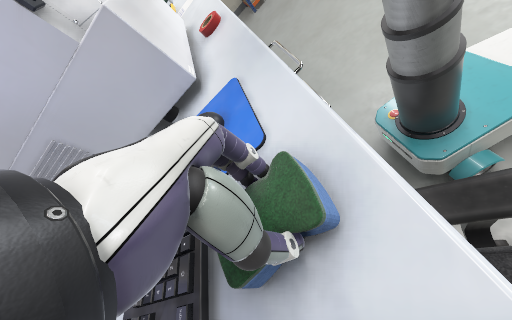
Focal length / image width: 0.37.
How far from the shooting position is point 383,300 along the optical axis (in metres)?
0.11

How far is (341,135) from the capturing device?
6.72 inches

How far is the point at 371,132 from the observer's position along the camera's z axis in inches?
42.15

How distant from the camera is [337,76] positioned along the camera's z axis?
136.6 centimetres

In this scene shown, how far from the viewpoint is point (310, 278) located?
0.14 m

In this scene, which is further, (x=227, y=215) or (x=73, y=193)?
(x=227, y=215)

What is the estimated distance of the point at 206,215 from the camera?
0.08m

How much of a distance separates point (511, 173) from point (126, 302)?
0.41 m

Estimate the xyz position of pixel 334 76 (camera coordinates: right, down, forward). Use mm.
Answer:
(538, -573, 1383)

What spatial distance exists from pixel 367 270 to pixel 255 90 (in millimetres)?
238

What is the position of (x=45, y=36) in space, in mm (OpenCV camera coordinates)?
(-295, -173, 283)

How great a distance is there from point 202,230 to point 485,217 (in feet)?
1.19

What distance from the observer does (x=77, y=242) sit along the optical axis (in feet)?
0.14

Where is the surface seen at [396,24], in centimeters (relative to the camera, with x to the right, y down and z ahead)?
(30.7, -29.6, 44.0)

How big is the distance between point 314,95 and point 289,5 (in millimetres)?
2541

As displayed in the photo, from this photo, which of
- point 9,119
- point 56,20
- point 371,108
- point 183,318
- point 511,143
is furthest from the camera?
point 371,108

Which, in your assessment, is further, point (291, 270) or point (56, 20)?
point (56, 20)

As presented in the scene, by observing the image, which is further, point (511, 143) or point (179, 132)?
point (511, 143)

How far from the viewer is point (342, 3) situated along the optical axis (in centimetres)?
163.0

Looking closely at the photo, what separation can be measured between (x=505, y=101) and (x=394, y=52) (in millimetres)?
455

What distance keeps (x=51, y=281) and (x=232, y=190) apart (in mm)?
59

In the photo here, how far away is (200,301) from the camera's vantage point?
0.18 meters

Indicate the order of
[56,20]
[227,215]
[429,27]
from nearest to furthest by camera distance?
[227,215] < [56,20] < [429,27]
